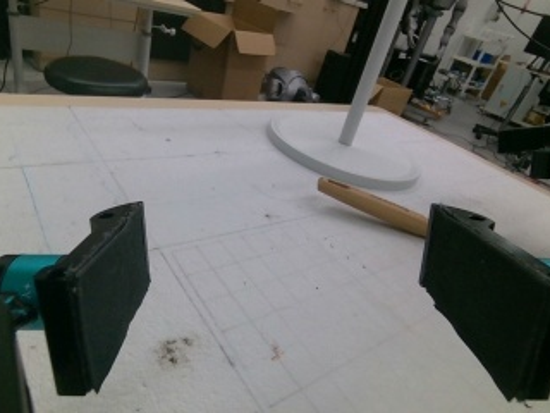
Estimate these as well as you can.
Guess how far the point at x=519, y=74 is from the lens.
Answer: 3.511 m
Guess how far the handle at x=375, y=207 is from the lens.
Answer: 0.354 m
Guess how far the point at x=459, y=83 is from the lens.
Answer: 4.517 m
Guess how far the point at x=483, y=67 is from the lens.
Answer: 4.450 m
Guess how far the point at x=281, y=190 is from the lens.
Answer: 0.372 m
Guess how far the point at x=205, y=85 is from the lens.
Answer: 2.411 m
